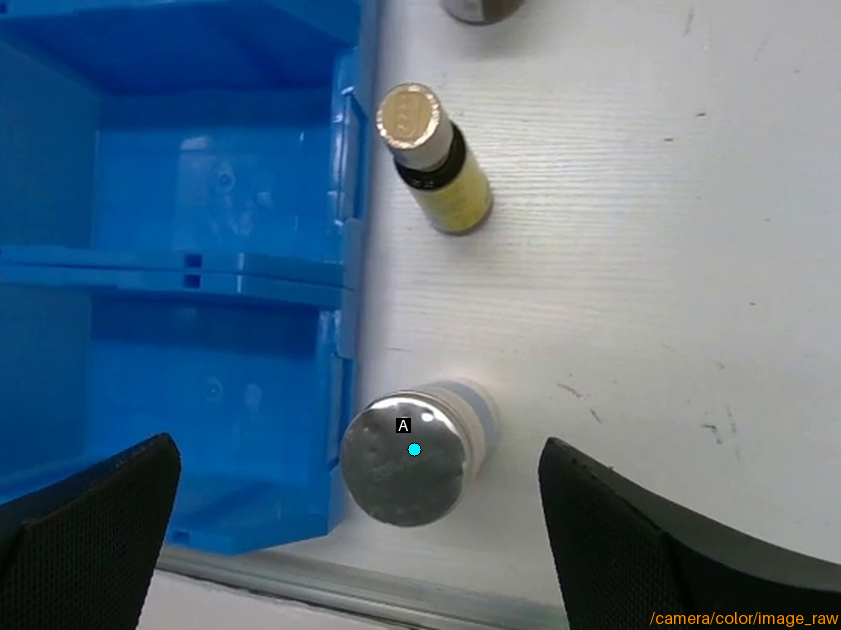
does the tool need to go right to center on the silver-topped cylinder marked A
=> yes
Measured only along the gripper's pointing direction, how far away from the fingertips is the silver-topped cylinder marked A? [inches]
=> About 2.3 in, forward only.
